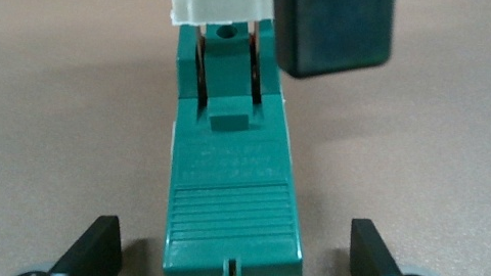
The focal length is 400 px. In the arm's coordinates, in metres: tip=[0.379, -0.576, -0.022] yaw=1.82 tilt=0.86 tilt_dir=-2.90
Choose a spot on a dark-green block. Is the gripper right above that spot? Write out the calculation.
Dark-green block: pixel (232, 189)
Going straight down, the gripper lands at: (235, 242)
Error right in the picture ≈ 0.001 m
Error up in the picture ≈ 0.001 m
Picture right, in the arm's axes = (cos(yaw), sin(yaw)) = (cos(1.82), sin(1.82)) = (-0.247, 0.969)
Picture up, in the arm's axes = (-sin(yaw), cos(yaw)) = (-0.969, -0.247)
Move = error right × picture right + error up × picture up = 0.001 × (-0.247, 0.969) + 0.001 × (-0.969, -0.247) = (-0.001, 0.001) m
New position = tip + move = (0.379, -0.576) + (-0.001, 0.001) = (0.378, -0.575) m
Length of the move = √((-0.001)² + 0.001²) = 0.001 m
Lined up (within 0.02 m)? 0.001 < 0.02, so yes
